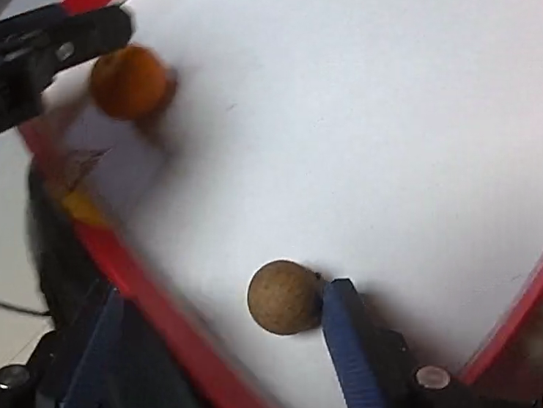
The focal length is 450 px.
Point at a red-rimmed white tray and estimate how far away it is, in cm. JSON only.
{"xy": [406, 40], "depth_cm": 15.9}
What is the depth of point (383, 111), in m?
0.15
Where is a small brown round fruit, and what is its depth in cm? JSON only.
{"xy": [283, 299], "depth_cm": 11.8}
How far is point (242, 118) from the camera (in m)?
0.17
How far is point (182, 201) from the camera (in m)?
0.17
